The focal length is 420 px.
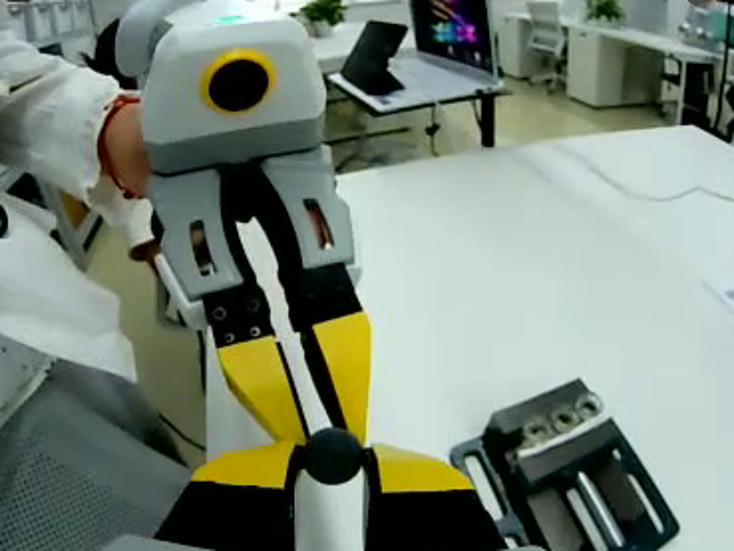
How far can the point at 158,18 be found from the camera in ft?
0.44

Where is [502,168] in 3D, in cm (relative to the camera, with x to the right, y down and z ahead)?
(22.6, -17.3, 65.9)

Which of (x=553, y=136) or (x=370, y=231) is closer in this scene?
(x=370, y=231)

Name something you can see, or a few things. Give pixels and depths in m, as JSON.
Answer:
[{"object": "vise", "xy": [577, 478], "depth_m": 0.232}]

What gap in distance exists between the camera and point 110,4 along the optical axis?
2.98 metres

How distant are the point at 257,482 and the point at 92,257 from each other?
2354mm

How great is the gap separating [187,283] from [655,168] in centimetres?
80.6

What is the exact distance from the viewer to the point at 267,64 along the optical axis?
138 millimetres

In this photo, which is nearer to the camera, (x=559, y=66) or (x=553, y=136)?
(x=553, y=136)

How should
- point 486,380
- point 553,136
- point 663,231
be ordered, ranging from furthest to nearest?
point 553,136
point 663,231
point 486,380

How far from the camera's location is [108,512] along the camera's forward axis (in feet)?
0.69

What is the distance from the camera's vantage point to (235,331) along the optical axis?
138 mm

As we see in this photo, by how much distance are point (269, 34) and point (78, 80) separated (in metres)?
0.18

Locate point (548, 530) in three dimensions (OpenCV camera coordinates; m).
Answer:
(0.117, 0.161, 0.214)

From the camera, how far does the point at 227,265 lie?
0.490ft

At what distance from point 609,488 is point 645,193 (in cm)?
51.8

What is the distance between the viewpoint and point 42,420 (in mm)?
189

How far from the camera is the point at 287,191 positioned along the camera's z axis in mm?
172
